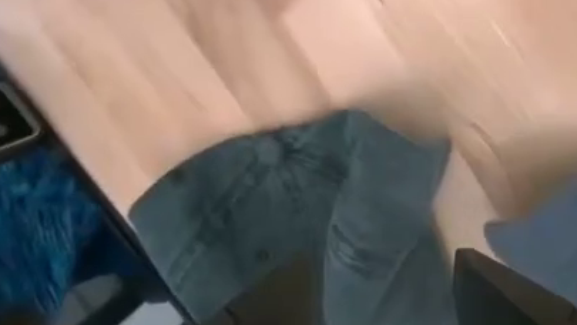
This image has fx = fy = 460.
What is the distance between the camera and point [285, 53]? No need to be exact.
around 0.24 metres
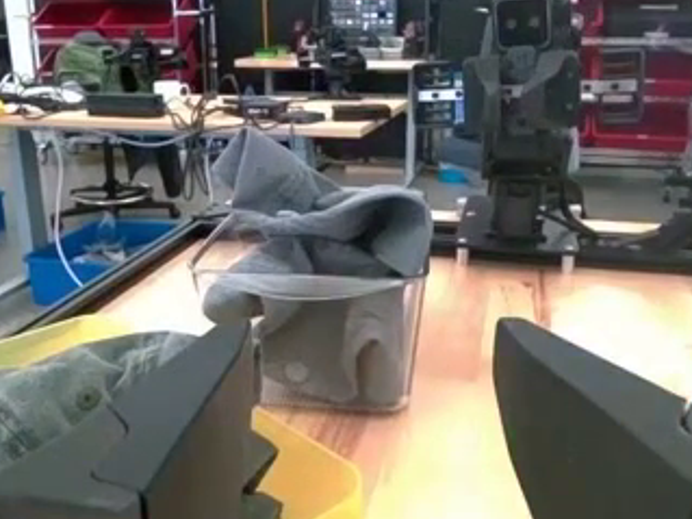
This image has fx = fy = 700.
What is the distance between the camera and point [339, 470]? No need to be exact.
around 0.32 metres
